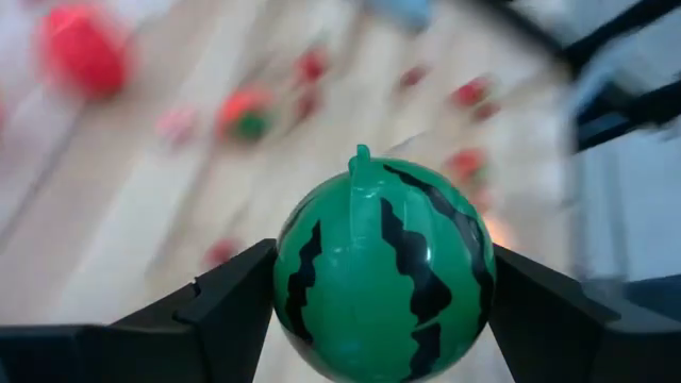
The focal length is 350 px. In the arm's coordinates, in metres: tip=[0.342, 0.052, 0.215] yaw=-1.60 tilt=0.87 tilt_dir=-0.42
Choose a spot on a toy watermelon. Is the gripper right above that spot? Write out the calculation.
Toy watermelon: pixel (380, 269)
Where the gripper would land: (375, 255)
Offset right in the picture ≈ -0.015 m
Offset up in the picture ≈ -0.011 m
Picture right, in the arm's axes = (cos(yaw), sin(yaw)) = (cos(-1.60), sin(-1.60)) = (-0.029, -1.000)
Picture up, in the arm's axes = (-sin(yaw), cos(yaw)) = (1.000, -0.029)
Move = offset right * picture right + offset up * picture up = -0.015 * (-0.029, -1.000) + (-0.011) * (1.000, -0.029) = (-0.011, 0.015) m
Target = tip + move = (0.342, 0.052) + (-0.011, 0.015) = (0.331, 0.067) m
Length of the move = sqrt((-0.011)^2 + 0.015^2) = 0.019 m
Lined up (within 0.02 m)? 0.019 < 0.02, so yes
